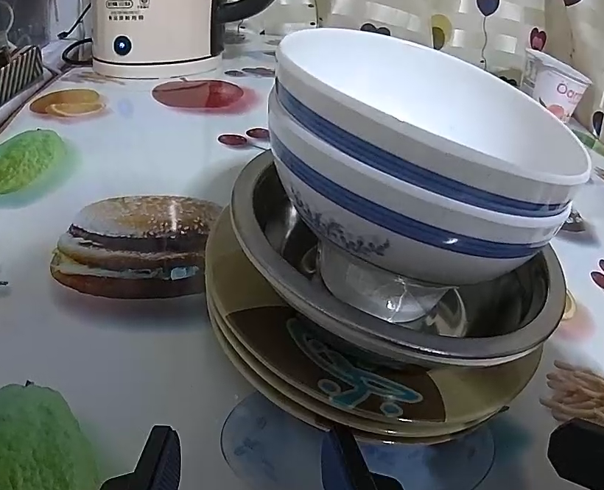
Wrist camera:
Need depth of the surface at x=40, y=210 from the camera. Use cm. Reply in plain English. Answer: The scene depth at the surface at x=40, y=210 is 23.2cm.
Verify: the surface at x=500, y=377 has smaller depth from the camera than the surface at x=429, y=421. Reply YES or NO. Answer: NO.
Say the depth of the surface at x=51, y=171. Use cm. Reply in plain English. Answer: The surface at x=51, y=171 has a depth from the camera of 26.6cm.
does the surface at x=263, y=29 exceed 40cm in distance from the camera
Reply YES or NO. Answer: YES.
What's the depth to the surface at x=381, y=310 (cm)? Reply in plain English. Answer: The camera's distance to the surface at x=381, y=310 comes out to 16.6cm.
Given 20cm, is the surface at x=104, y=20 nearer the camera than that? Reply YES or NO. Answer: NO.
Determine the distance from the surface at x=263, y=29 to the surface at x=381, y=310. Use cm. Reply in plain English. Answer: In the real scene, the surface at x=263, y=29 and the surface at x=381, y=310 are separated by 59.8cm, point to point.
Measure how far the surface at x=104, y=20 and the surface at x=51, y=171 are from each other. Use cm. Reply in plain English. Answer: The distance from the surface at x=104, y=20 to the surface at x=51, y=171 is 21.9cm.
